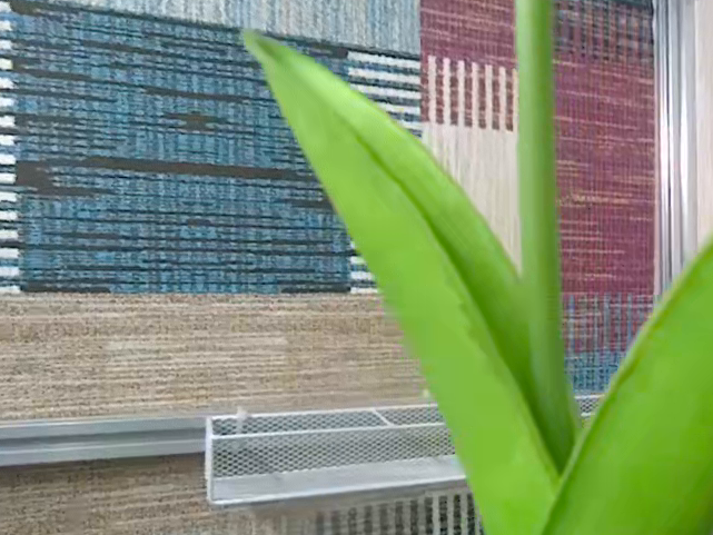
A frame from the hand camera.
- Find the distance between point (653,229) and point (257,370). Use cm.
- 44.6 centimetres
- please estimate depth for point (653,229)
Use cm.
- 80.9 centimetres
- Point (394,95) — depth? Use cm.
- 75.8 centimetres
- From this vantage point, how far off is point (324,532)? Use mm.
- 727 millimetres
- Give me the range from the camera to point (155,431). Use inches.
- 26.9 inches
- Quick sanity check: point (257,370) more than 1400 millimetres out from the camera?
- No
